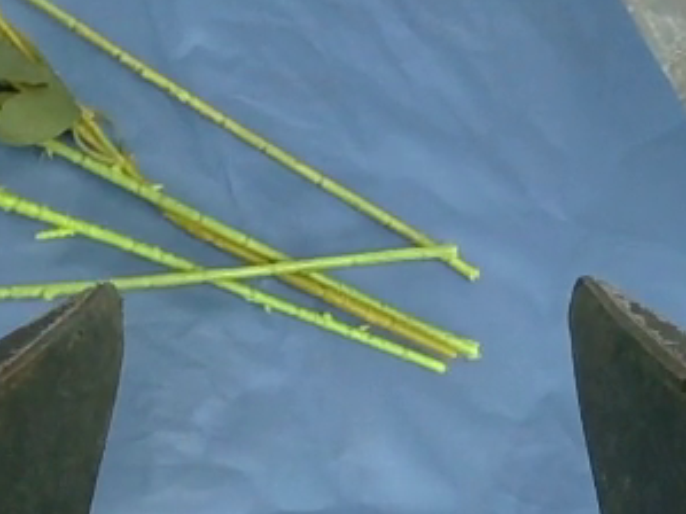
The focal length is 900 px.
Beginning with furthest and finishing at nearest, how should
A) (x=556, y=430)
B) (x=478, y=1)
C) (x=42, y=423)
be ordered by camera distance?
(x=478, y=1), (x=556, y=430), (x=42, y=423)

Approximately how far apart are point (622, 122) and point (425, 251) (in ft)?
0.521

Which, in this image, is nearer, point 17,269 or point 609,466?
point 609,466

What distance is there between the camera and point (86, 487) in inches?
5.09

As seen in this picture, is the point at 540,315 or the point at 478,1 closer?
the point at 540,315

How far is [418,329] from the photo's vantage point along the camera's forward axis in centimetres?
41.3

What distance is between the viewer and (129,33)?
0.403 meters

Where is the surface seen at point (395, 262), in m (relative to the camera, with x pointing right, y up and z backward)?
(0.025, -0.002, -0.424)

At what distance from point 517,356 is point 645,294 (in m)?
0.088

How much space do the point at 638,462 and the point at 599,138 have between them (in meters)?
0.400

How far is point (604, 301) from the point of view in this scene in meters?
0.130

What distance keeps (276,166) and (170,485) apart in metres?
0.146

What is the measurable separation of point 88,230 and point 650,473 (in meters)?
0.292

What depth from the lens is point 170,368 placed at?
0.372 metres

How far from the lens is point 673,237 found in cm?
48.8

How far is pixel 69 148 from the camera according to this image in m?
0.368

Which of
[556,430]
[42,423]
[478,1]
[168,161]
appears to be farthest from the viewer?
[478,1]

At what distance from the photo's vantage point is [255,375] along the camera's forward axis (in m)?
0.385

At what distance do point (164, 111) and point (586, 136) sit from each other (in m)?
0.229

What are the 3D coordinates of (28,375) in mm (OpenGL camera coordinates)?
(-37, -14, -106)

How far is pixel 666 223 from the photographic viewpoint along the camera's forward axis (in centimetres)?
48.9

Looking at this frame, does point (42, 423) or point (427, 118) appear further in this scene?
point (427, 118)

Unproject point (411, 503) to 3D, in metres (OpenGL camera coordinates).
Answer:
(0.030, -0.106, -0.396)
